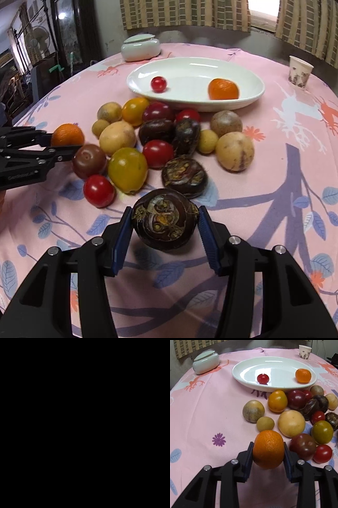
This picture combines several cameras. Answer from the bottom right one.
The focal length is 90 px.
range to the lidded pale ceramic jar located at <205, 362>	30 cm
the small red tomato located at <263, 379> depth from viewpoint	21 cm
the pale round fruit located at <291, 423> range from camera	13 cm
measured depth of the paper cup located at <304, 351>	32 cm
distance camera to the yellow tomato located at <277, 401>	16 cm
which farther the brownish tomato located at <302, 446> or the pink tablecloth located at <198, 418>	The pink tablecloth
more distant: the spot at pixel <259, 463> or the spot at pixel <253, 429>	The spot at pixel <253, 429>
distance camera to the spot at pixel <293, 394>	16 cm
